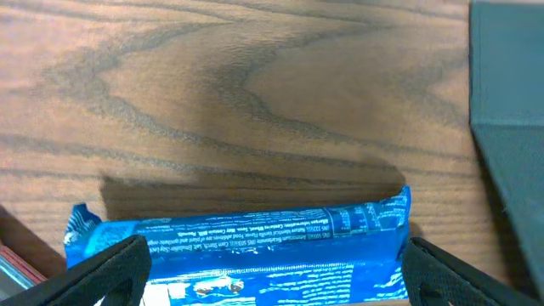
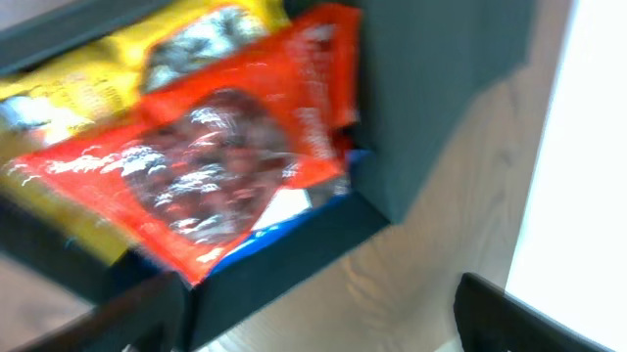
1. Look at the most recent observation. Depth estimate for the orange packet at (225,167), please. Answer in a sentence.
The image puts the orange packet at (225,167) at a depth of 0.148 meters.
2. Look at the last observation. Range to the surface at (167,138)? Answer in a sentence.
Measured from the camera, the surface at (167,138) is 0.130 meters away.
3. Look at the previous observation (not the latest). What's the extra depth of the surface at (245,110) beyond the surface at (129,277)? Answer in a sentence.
The depth of the surface at (245,110) exceeds that of the surface at (129,277) by 0.079 meters.
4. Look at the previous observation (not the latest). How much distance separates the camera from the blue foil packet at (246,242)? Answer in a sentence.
From where the picture was taken, the blue foil packet at (246,242) is about 0.118 meters away.
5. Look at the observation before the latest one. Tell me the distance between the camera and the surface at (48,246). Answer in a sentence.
Seen from the camera, the surface at (48,246) lies at a depth of 0.153 meters.
